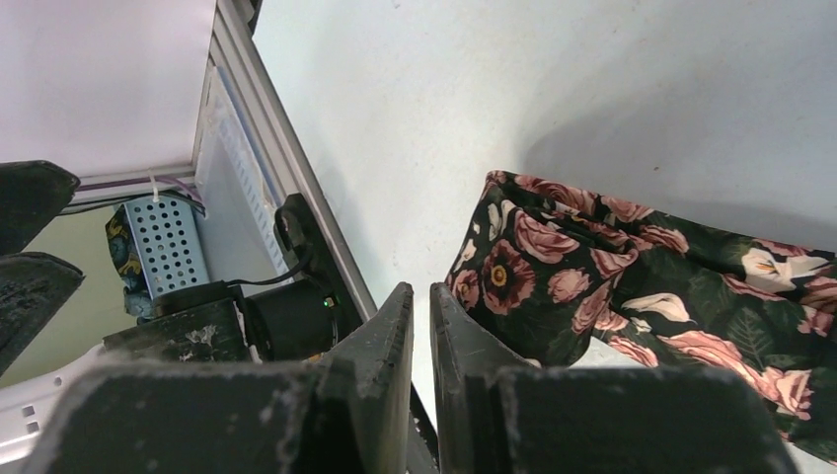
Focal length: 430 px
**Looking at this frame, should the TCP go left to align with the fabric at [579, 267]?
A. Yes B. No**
B. No

